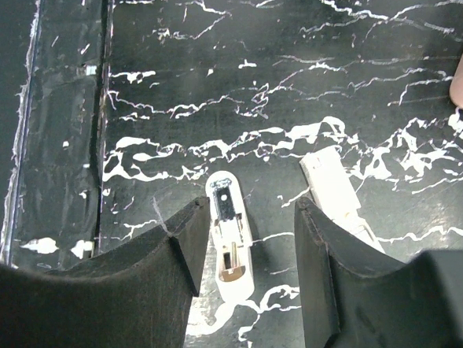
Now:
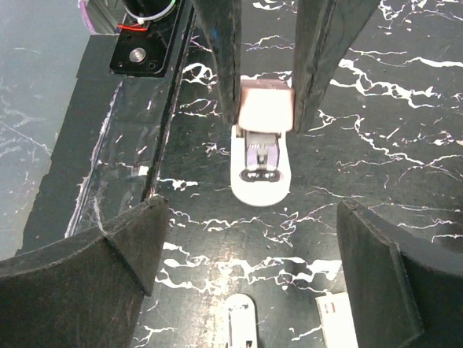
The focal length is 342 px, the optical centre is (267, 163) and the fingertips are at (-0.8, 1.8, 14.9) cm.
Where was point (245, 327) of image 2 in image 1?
[232, 201]
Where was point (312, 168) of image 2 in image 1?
[276, 38]
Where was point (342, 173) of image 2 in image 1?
[307, 39]
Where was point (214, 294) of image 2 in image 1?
[193, 179]
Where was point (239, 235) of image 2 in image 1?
[210, 117]
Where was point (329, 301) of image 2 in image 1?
[315, 157]
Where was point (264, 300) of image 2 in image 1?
[247, 174]
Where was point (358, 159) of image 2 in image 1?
[321, 23]
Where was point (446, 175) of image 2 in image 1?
[411, 26]
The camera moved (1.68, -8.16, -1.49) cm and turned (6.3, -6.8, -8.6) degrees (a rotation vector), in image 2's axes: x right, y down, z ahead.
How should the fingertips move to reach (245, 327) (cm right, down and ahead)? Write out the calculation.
In image 1: (232, 201)
Lens distortion: small
Without the rotation = (232, 201) rotated by (-6.3, 6.8, 8.6) degrees = (264, 237)
Parallax in y = 237 − 327 = -90 px
Pixels from centre = 237 − 163 = 74 px
Depth = (focal length × move down − pixels from centre × move ahead) / parallax = (342 × (-8.16) − 74 × (-1.49)) / (-90) = (-2790.72 − (-110.26)) / (-90) = -2680.46 / (-90) = 29.8 cm
Right of the camera = (x − centre x) × depth / focal length = (245 − 267) × 29.8 / 342 = -1.9 cm
Down from the camera = (y − centre y) × depth / focal length = (327 − 163) × 29.8 / 342 = 14.3 cm
From the fingertips = (right, down, depth) − fingertips = (-1.9, 14.3, 29.8) − (-0.8, 1.8, 14.9) = (-1.1, 12.5, 14.9) cm
Between the fingers? no
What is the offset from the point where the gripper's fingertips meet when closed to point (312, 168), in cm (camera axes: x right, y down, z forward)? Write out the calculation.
In image 1: (276, 38)
Lens distortion: small
Without the rotation = (276, 38) rotated by (-6.3, 6.8, 8.6) degrees = (331, 83)
Parallax in y = 83 − 168 = -85 px
Pixels from centre = 83 − 163 = -80 px
Depth = (focal length × move down − pixels from centre × move ahead) / parallax = (342 × (-8.16) − (-80) × (-1.49)) / (-85) = (-2790.72 − 119.2) / (-85) = -2909.92 / (-85) = 34.2 cm
Right of the camera = (x − centre x) × depth / focal length = (312 − 267) × 34.2 / 342 = 4.5 cm
Down from the camera = (y − centre y) × depth / focal length = (168 − 163) × 34.2 / 342 = 0.5 cm
From the fingertips = (right, down, depth) − fingertips = (4.5, 0.5, 34.2) − (-0.8, 1.8, 14.9) = (5.3, -1.3, 19.3) cm
Between the fingers? no
